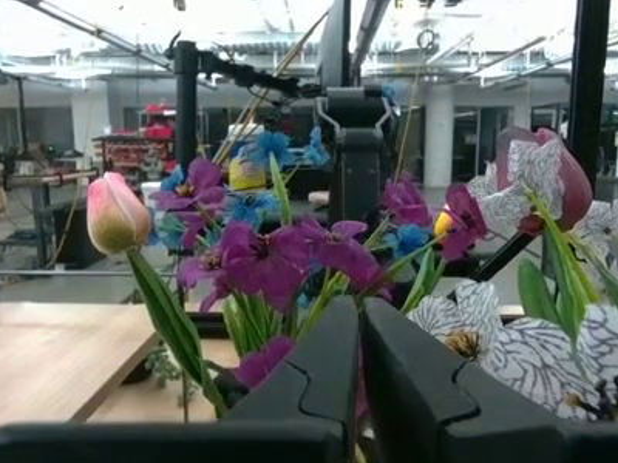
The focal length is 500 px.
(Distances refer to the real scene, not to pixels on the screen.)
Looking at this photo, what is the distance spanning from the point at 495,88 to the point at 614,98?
883mm

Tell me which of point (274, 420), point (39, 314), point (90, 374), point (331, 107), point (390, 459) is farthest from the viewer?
point (331, 107)

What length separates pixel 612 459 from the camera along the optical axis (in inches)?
1.37

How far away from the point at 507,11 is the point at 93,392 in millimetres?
4401

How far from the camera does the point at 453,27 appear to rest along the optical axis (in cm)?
404.2

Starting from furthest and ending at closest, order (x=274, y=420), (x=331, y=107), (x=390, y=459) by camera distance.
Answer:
(x=331, y=107)
(x=390, y=459)
(x=274, y=420)

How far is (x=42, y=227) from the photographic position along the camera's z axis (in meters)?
3.590

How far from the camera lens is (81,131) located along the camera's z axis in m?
4.346

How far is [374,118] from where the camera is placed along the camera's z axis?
1.924 ft

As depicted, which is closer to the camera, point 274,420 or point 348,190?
point 274,420

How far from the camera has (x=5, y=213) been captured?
3.649m

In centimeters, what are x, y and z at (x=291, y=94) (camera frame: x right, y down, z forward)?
(-4.6, -35.2, 128.9)

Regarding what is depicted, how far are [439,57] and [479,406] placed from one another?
4445 millimetres

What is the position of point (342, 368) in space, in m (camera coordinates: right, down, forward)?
(0.005, 0.020, 0.072)

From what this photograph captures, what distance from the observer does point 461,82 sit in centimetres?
412.1

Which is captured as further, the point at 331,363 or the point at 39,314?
the point at 39,314

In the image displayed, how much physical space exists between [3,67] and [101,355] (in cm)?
458.7

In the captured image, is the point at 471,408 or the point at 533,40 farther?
the point at 533,40

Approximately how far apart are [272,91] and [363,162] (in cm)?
80.7

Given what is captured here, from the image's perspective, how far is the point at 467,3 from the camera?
3.956 m

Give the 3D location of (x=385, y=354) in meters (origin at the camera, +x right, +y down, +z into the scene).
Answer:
(0.012, 0.020, 0.080)

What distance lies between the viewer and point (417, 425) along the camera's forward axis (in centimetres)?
6.6

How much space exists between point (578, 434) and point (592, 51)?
0.711m
